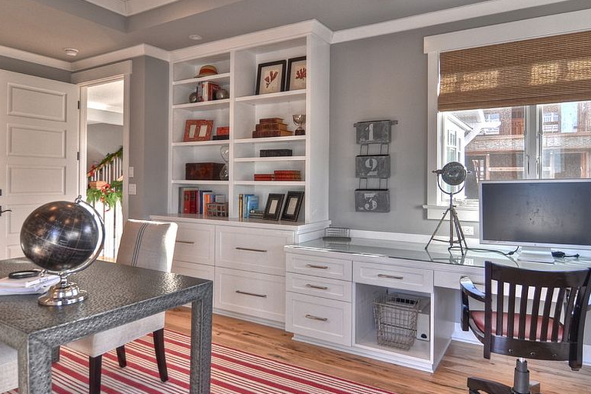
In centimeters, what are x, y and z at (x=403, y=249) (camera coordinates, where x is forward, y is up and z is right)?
(299, -37, 76)

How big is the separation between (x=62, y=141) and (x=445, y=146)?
386 cm

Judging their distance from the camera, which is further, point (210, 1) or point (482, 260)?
point (210, 1)

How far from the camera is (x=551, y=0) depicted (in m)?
2.76

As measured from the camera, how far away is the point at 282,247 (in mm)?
3330

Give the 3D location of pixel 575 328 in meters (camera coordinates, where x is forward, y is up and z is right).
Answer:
(1.90, -0.58, 1.24)

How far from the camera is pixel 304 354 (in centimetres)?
294

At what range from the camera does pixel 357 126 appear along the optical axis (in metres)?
3.48

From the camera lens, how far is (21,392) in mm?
1336

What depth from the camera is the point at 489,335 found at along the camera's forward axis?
2002 mm

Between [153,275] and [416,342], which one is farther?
[416,342]

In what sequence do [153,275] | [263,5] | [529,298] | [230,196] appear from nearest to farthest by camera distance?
[153,275] < [529,298] < [263,5] < [230,196]

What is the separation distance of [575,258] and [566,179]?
496mm

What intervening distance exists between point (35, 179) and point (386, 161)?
3.49 metres

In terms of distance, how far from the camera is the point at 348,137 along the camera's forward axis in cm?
361

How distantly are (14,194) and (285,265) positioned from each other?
2.84 meters

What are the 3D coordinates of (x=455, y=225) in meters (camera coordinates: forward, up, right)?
(2.94, -0.20, 1.10)

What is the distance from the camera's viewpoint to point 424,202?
3.26 m

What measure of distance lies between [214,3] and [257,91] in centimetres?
97

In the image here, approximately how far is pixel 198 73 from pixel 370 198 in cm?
227

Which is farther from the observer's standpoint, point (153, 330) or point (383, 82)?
point (383, 82)

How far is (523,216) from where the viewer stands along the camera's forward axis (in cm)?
262

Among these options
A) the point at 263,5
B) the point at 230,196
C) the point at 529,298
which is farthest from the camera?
the point at 230,196
